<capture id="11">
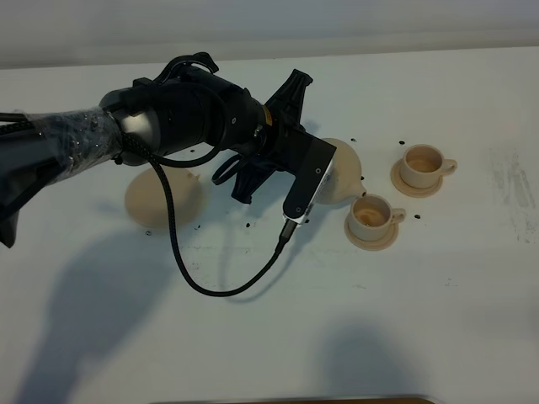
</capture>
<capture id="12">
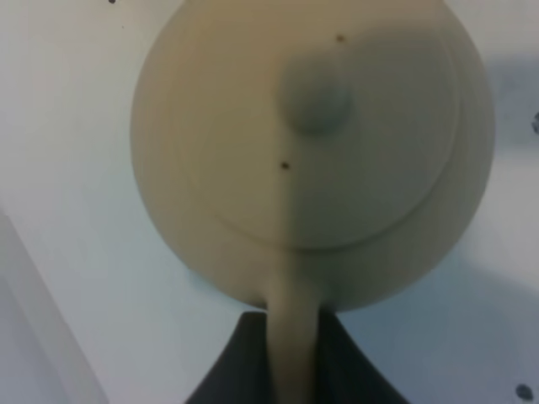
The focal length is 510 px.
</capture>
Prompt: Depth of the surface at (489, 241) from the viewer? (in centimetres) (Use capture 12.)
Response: It's about 19.0 centimetres away.

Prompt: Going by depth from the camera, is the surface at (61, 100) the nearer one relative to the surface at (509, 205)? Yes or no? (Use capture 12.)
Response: No

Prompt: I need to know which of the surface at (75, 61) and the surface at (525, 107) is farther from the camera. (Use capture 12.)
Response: The surface at (75, 61) is deeper.

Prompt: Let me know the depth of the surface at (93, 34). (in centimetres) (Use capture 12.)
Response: Estimated at 27.3 centimetres.

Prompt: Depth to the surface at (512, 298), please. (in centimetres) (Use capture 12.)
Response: Somewhere near 19.0 centimetres.

